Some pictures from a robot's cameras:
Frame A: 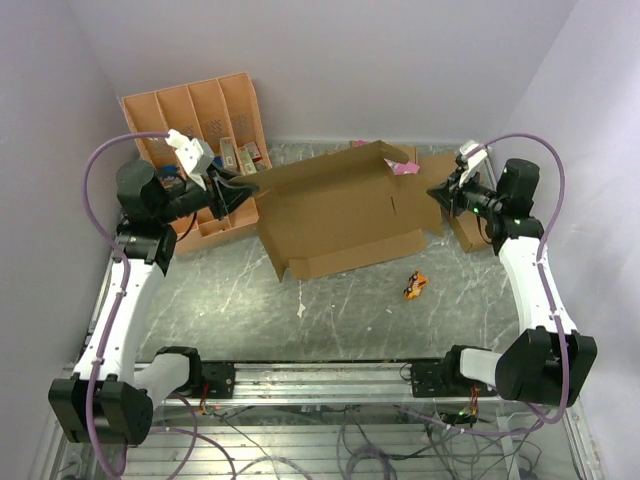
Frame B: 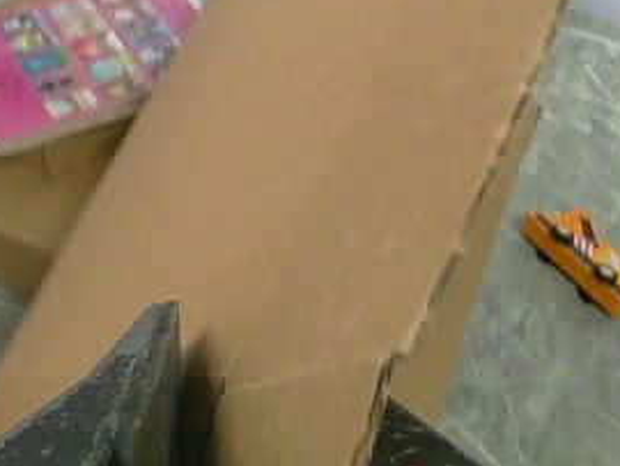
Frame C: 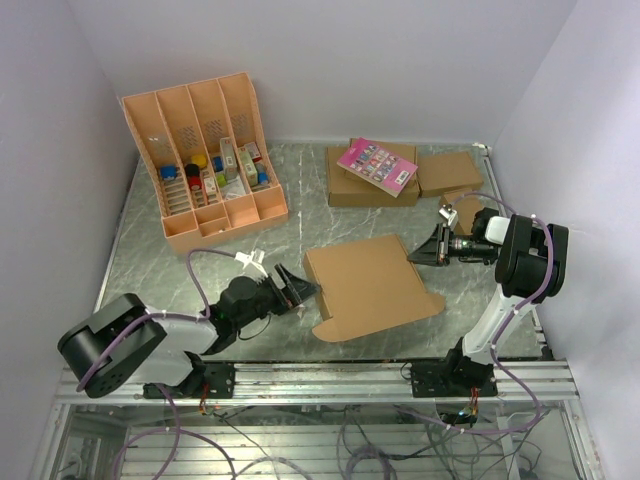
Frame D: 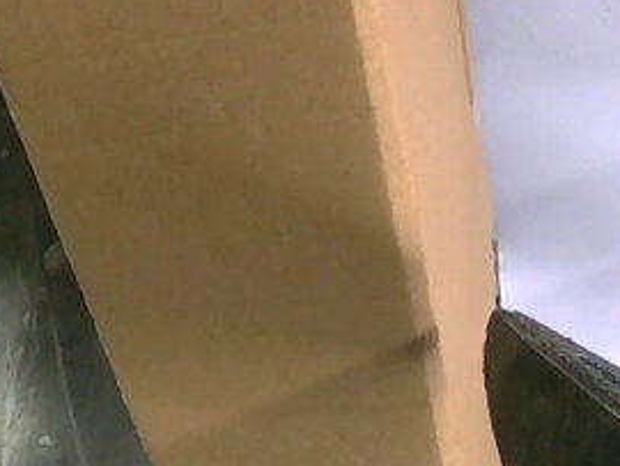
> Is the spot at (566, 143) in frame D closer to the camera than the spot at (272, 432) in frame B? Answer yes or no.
No.
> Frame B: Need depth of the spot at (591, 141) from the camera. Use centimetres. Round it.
Approximately 72 cm.
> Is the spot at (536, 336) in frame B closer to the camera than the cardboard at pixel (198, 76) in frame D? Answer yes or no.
No.
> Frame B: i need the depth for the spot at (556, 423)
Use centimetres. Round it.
Approximately 55 cm.
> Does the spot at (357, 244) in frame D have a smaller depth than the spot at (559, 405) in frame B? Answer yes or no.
Yes.
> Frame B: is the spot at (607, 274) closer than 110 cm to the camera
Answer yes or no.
Yes.
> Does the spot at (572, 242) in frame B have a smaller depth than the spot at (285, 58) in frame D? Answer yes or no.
No.
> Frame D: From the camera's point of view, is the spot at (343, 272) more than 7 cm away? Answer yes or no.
Yes.
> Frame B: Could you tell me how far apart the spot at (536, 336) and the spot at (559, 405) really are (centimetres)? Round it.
Approximately 5 cm.
